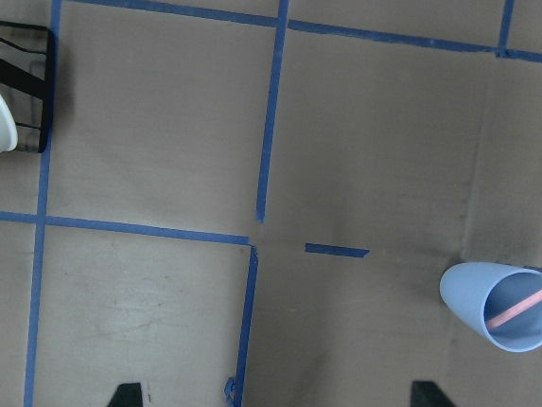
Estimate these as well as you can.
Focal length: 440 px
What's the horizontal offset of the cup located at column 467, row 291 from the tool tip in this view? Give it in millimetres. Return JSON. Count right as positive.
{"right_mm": 209}

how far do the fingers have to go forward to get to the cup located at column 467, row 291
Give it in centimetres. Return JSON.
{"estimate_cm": 27.1}

